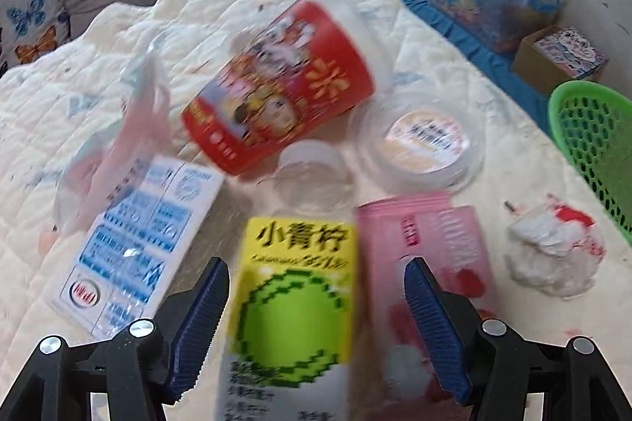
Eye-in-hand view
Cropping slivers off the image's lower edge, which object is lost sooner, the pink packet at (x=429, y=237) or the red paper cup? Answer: The pink packet.
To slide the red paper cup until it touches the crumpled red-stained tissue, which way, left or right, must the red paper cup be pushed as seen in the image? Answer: Right.
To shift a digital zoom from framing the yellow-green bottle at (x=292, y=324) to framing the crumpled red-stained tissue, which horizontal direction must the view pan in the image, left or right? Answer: Right.
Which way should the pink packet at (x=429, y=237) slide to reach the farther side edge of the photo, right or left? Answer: Left.
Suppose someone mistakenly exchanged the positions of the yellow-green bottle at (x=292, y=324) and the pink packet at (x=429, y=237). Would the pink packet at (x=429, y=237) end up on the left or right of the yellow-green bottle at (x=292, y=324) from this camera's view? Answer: Left.
